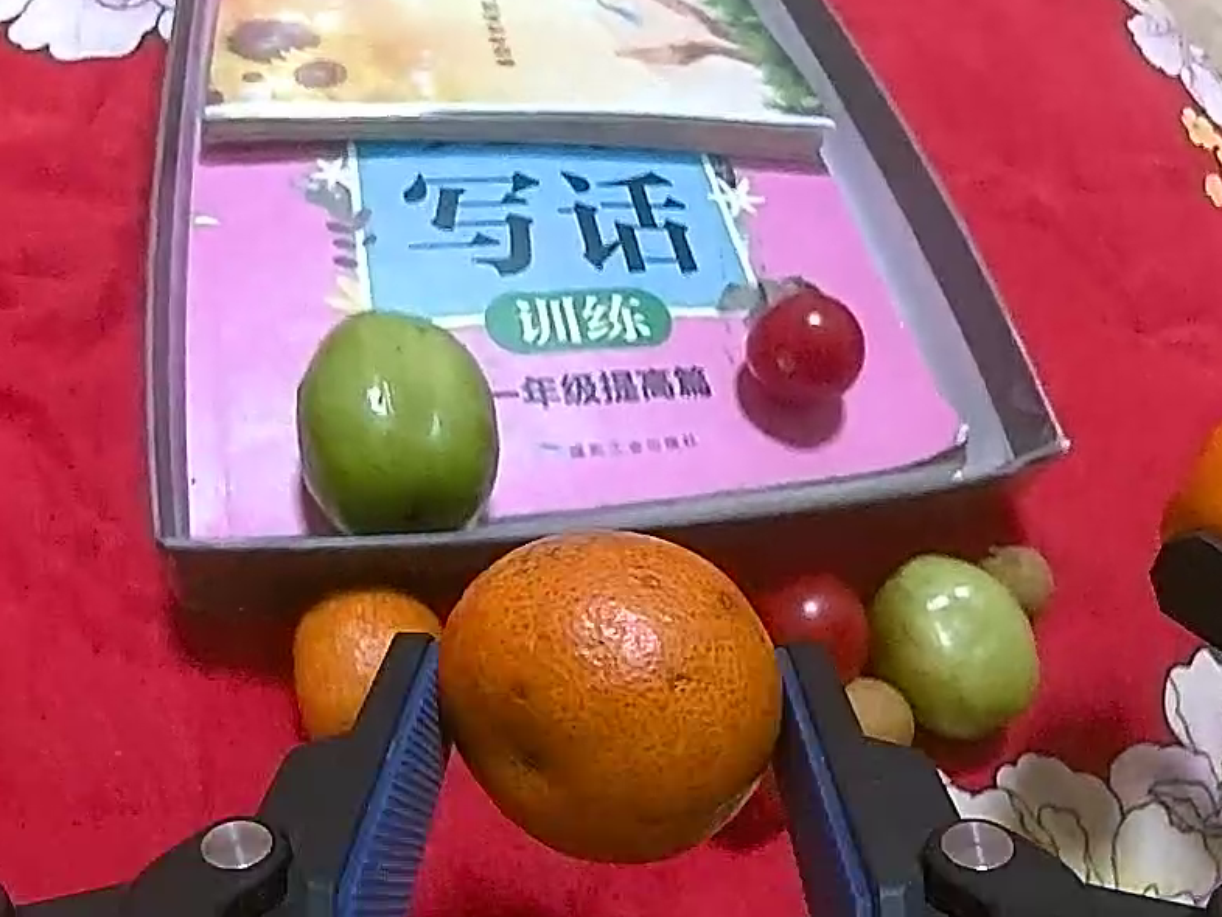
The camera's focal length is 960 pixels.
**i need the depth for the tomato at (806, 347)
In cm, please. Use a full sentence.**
Relative to the camera, the tomato at (806, 347) sits at a depth of 24.4 centimetres.

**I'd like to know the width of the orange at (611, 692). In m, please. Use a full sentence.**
To grasp the orange at (611, 692), the gripper must open about 0.040 metres.

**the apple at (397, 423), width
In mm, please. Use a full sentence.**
The apple at (397, 423) is roughly 42 millimetres across.

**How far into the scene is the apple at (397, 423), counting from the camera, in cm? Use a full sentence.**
From the lens, the apple at (397, 423) is about 18.8 centimetres away.

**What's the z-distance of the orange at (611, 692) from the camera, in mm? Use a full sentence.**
The z-distance from the camera to the orange at (611, 692) is 99 millimetres.

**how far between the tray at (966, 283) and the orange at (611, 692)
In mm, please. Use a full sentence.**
Measured in 3D, the distance from the tray at (966, 283) to the orange at (611, 692) is 220 millimetres.

